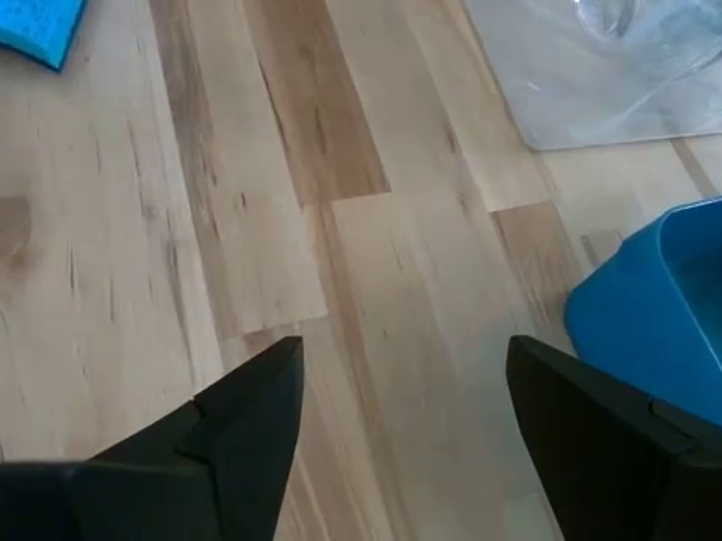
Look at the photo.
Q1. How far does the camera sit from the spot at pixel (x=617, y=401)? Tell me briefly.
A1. Around 72 mm.

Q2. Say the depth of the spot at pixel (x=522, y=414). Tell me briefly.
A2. It's about 97 mm away.

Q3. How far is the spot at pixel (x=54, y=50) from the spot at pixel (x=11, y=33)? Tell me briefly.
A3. About 15 mm.

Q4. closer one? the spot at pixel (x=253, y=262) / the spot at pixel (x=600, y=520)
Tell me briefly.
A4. The spot at pixel (x=600, y=520) is in front.

